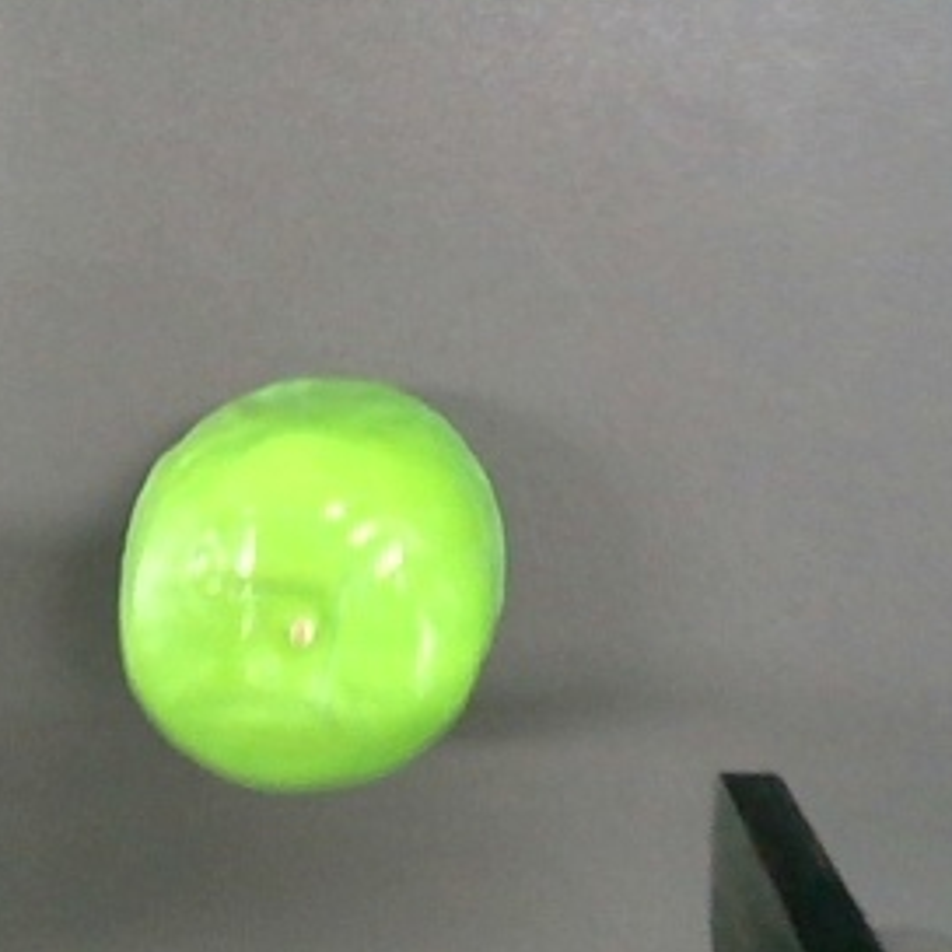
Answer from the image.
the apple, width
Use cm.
Maybe 6.8 centimetres.
